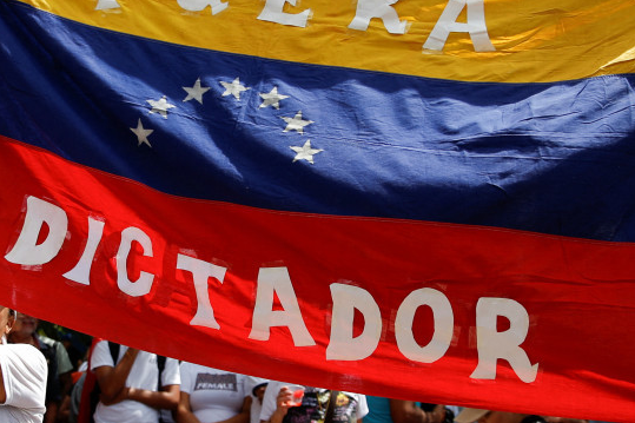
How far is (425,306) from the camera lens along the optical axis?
11.4 ft

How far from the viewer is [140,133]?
354cm

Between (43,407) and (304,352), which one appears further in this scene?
(43,407)

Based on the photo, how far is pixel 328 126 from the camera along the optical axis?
3676 millimetres

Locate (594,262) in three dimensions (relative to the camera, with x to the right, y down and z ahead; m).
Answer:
(0.87, 0.16, 3.51)

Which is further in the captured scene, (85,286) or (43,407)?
(43,407)

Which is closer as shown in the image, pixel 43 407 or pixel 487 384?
pixel 487 384

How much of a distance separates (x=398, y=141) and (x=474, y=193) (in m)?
0.31

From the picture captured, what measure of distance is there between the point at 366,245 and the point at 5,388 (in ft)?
4.65

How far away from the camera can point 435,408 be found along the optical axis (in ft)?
22.9

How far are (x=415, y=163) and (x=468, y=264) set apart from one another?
1.26ft

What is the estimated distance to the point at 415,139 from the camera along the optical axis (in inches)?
144

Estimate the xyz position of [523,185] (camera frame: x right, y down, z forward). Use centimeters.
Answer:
(67, -8, 358)

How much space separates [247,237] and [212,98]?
510 millimetres

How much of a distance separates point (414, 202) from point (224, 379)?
380 cm

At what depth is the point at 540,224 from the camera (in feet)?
11.6

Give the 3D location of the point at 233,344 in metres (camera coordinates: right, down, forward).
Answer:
(-0.27, 0.42, 3.38)

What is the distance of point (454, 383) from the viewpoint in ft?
11.1

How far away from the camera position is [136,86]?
359 centimetres

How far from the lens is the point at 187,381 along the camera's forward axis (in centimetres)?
718

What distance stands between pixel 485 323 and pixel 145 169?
1.21m
